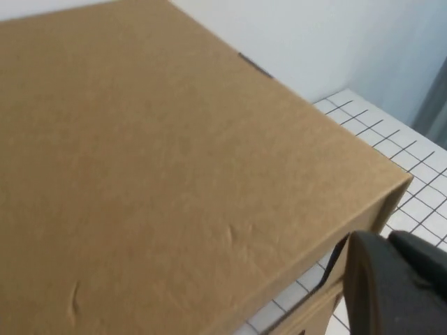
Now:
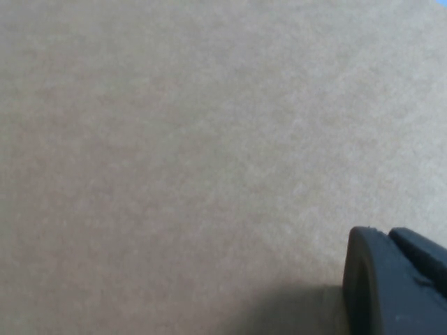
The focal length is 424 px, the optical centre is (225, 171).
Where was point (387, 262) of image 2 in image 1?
on the gripper
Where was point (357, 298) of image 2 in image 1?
on the gripper
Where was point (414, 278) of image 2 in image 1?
on the gripper
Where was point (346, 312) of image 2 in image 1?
on the gripper
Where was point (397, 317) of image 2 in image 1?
on the gripper
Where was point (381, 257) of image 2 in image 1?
on the gripper
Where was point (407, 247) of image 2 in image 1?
on the gripper
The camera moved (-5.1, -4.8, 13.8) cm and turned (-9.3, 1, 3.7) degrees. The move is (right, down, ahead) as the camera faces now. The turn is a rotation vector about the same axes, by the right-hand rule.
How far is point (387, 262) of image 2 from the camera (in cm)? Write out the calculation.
In image 1: it moves with the camera, so can't triangulate
Depth by eye: about 9.4 cm
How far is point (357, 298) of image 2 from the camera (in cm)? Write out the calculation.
In image 1: it moves with the camera, so can't triangulate
Depth by eye: about 10.6 cm
